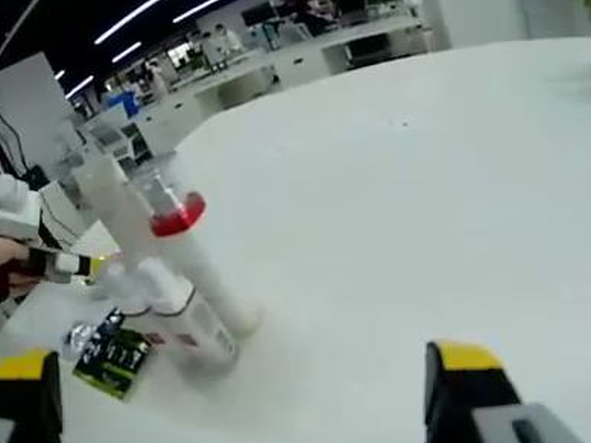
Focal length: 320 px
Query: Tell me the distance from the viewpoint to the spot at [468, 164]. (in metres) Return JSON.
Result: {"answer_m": 0.4}
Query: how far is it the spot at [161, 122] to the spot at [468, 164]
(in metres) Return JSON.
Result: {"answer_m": 2.8}
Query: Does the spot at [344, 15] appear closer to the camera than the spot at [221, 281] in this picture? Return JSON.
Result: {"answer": false}
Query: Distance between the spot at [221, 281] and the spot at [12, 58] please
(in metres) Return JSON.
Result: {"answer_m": 5.1}
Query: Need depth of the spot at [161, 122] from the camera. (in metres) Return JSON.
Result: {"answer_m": 2.6}
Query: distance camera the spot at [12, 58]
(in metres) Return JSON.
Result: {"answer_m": 2.7}
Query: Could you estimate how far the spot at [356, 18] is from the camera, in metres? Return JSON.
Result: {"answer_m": 3.1}
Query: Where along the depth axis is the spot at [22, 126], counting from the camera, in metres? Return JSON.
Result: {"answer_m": 2.9}
